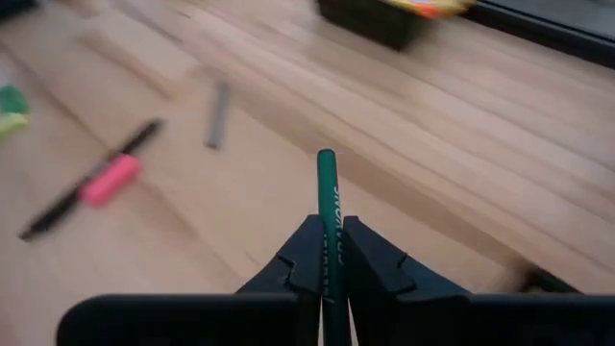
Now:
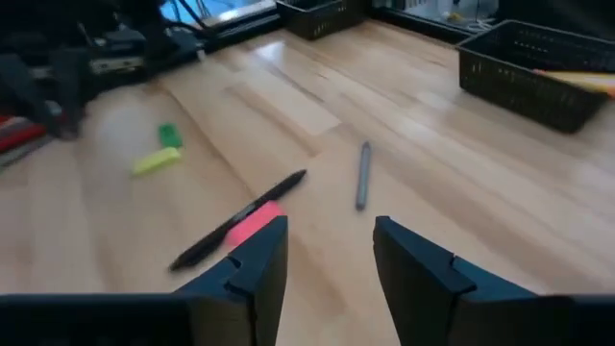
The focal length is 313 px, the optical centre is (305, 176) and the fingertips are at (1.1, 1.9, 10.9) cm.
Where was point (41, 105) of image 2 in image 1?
out of view
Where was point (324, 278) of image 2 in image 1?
[178, 216]
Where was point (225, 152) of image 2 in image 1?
[76, 109]
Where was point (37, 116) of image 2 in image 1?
out of view
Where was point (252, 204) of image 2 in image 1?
[104, 159]
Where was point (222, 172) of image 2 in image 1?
[75, 131]
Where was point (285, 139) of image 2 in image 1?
[141, 88]
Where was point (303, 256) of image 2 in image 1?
[157, 198]
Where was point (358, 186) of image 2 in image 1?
[214, 128]
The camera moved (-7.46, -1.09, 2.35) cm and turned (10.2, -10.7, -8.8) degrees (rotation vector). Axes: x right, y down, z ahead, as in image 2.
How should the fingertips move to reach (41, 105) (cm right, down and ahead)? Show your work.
In image 1: out of view, so can't triangulate
Depth by eye ≈ 24.5 cm
Right of the camera ≈ -20.9 cm
Down from the camera ≈ -5.6 cm
From the fingertips = (right, down, depth) − fingertips = (-20.9, -5.6, 24.5) − (1.1, 1.9, 10.9) = (-22.0, -7.5, 13.6) cm
Between the fingers? no
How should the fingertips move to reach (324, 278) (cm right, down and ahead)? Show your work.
In image 1: (178, 216)
Lens distortion: small
With the camera's turn undone = (178, 216) rotated by (-10.2, 10.7, 8.8) degrees = (230, 255)
Shift in x = 230 − 324 = -94 px
Pixels from centre = 230 − 305 = -75 px
Depth = (focal length × move right − pixels from centre × move ahead) / shift = (313 × (-7.46) − (-75) × 2.35) / (-94) = (-2334.98 − (-176.25)) / (-94) = -2158.73 / (-94) = 23.0 cm
Right of the camera = (x − centre x) × depth / focal length = (324 − 305) × 23.0 / 313 = 1.4 cm
Down from the camera = (y − centre y) × depth / focal length = (278 − 176) × 23.0 / 313 = 7.5 cm
From the fingertips = (right, down, depth) − fingertips = (1.4, 7.5, 23.0) − (1.1, 1.9, 10.9) = (0.3, 5.6, 12.1) cm
Between the fingers? no
